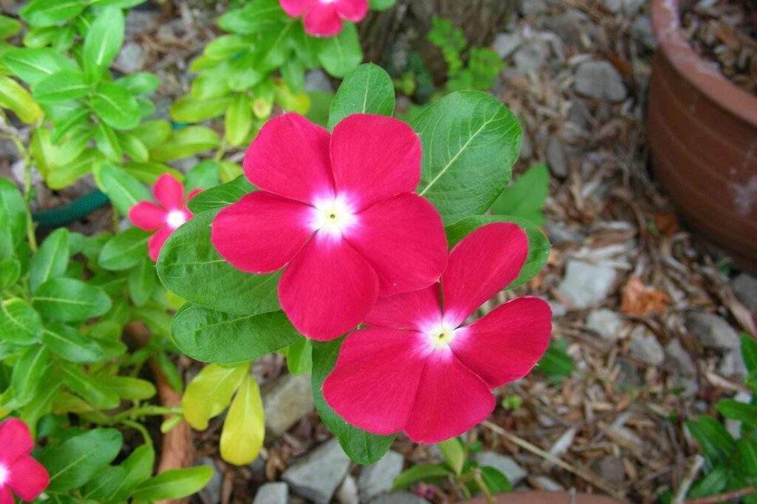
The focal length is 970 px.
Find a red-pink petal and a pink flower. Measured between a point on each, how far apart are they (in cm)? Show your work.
Red-pink petal: at (377, 378), depth: about 17.2 cm
Pink flower: at (333, 218), depth: about 17.2 cm
Difference in the image plane: about 2.9 cm
Depth difference = 17.2 - 17.2 = 0.0 cm
Distance = sqrt(difference in the image plane^2 + depth difference^2) = sqrt(2.9^2 + 0.0^2) = 2.9 cm
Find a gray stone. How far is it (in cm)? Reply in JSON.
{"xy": [287, 402], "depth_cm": 32.8}
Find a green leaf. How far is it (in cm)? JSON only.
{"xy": [466, 152], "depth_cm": 19.1}
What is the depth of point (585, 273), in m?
0.392
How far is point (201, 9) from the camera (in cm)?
42.8
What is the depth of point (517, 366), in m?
0.174
